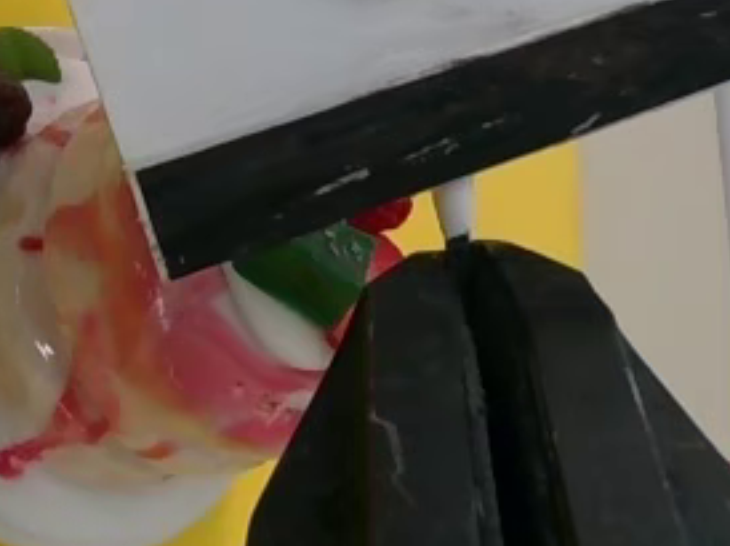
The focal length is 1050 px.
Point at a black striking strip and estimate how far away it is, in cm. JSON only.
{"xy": [243, 195], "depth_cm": 10.0}
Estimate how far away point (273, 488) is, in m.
0.069
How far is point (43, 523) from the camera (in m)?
0.229
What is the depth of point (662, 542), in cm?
6.2
